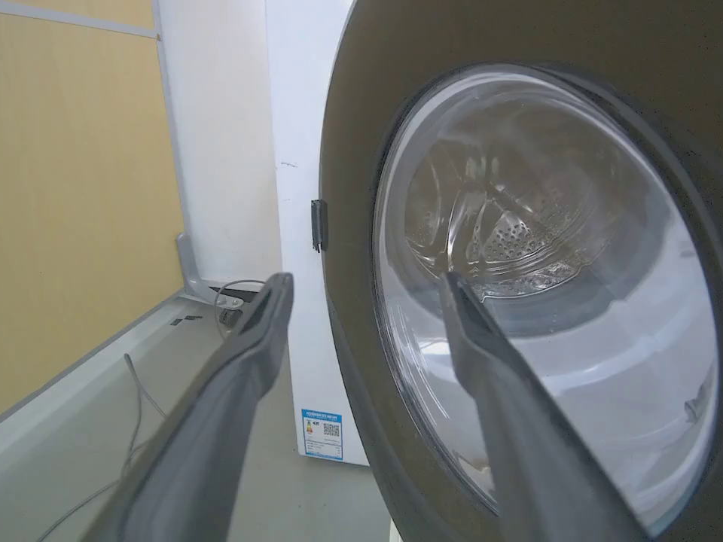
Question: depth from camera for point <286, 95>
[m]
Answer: I'd estimate 0.410m.

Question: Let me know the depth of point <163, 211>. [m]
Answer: Maybe 1.027m.

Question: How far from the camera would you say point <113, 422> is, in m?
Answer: I'd say 0.781m.

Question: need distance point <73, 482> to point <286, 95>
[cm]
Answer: About 75.9cm.

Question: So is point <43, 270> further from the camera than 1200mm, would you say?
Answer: no

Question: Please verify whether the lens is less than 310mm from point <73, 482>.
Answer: no

